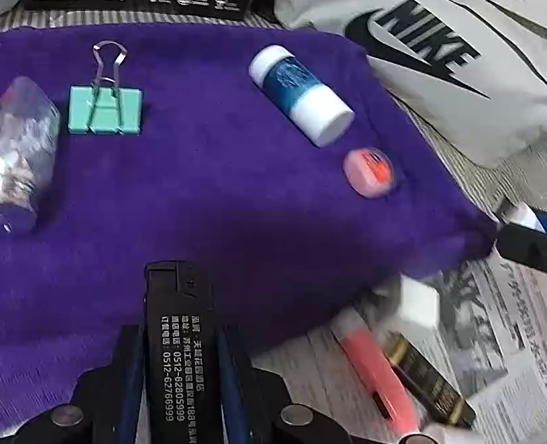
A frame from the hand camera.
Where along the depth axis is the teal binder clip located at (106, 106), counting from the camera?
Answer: 21.7 centimeters.
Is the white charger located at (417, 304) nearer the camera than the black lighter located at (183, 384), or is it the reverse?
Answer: The black lighter.
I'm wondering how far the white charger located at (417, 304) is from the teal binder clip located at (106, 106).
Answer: 20.8 centimeters.
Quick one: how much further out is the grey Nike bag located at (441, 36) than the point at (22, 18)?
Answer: 5.5 centimeters.
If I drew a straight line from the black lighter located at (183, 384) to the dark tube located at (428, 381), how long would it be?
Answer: 16.2 centimeters.
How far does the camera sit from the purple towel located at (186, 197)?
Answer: 22.0 centimeters.
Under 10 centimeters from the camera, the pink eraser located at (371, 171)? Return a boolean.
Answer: False
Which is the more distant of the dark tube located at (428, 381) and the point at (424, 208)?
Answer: The point at (424, 208).
